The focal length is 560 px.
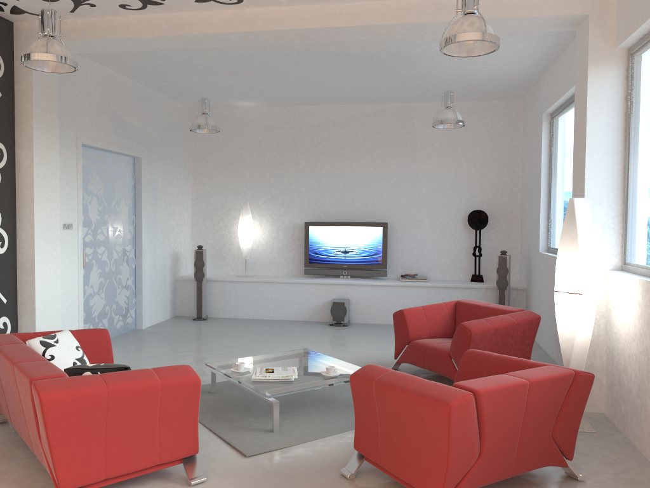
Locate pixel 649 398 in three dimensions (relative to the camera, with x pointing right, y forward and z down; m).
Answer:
(2.18, 3.79, 1.04)

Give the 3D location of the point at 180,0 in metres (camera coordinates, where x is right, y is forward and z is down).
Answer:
(-1.27, 4.93, -2.13)

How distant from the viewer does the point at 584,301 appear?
425 centimetres

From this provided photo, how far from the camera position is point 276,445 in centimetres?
396

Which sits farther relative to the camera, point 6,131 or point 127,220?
point 127,220

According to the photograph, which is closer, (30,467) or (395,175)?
(30,467)

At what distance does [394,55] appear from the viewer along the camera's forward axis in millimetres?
6505

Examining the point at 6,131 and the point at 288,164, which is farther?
the point at 288,164

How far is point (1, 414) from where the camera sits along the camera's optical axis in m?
4.19

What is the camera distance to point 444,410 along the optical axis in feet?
9.15

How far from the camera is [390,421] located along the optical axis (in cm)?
323

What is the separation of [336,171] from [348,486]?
6.55m

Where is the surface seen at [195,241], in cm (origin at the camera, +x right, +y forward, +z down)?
(-227, 983, -4)

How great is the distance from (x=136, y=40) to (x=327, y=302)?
4845 millimetres

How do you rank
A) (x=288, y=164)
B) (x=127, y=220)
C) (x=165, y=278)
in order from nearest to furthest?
(x=127, y=220) → (x=165, y=278) → (x=288, y=164)

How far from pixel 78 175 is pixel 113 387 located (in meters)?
4.17

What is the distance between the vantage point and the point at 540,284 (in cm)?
732

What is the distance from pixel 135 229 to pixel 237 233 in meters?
2.00

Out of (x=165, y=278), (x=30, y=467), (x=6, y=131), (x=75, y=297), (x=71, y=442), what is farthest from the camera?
(x=165, y=278)

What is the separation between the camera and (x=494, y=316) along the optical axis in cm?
560

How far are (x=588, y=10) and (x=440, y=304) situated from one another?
3.08 meters

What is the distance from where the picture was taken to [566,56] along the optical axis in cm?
616

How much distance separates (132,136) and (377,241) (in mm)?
3990
